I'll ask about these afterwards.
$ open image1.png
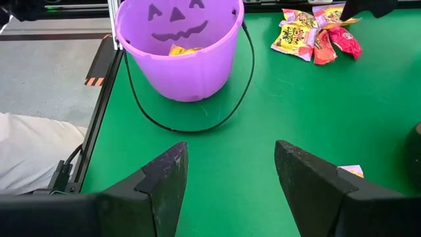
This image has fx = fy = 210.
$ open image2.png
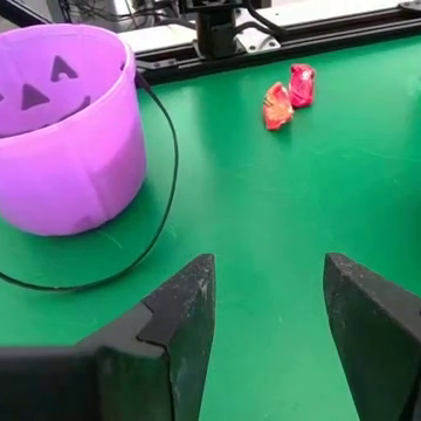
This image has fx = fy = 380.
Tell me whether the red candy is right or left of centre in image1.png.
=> right
